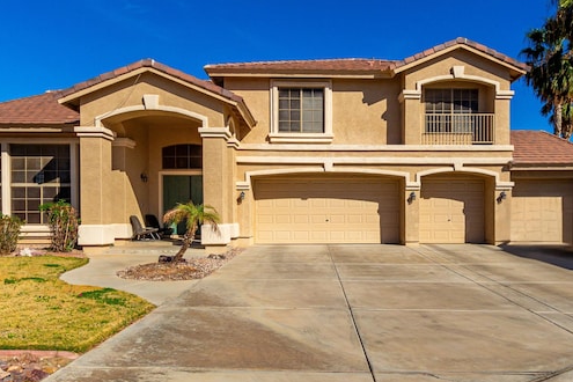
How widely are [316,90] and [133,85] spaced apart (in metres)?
6.77

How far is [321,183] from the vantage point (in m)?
15.3

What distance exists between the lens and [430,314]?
6.27 m

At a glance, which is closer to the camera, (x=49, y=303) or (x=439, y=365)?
(x=439, y=365)

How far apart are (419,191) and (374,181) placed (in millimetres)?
1664

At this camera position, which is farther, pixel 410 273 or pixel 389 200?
pixel 389 200

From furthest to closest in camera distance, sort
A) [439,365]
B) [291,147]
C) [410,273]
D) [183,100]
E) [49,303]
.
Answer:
[291,147] → [183,100] → [410,273] → [49,303] → [439,365]

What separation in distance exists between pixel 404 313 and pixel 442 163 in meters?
9.77

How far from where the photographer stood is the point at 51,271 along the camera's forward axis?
9.40 meters

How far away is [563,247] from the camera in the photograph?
1481 centimetres

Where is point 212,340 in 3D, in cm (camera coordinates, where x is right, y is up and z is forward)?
(-93, -188, 497)

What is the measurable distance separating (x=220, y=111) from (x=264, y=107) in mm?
3426

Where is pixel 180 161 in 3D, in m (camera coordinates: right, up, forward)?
(-4.23, 1.17, 15.66)

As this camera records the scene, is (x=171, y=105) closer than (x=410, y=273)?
No

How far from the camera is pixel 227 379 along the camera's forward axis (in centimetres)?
395

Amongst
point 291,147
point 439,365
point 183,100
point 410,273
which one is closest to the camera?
point 439,365

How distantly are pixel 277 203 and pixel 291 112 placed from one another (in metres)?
3.51

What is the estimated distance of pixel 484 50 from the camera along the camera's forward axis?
15.0 m

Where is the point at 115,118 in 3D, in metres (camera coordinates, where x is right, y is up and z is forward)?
(-5.38, 2.27, 12.31)

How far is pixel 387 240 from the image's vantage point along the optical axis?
50.7 feet

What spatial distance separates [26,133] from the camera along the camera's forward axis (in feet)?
45.2

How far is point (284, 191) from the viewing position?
50.0 feet

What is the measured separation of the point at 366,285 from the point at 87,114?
9.73m
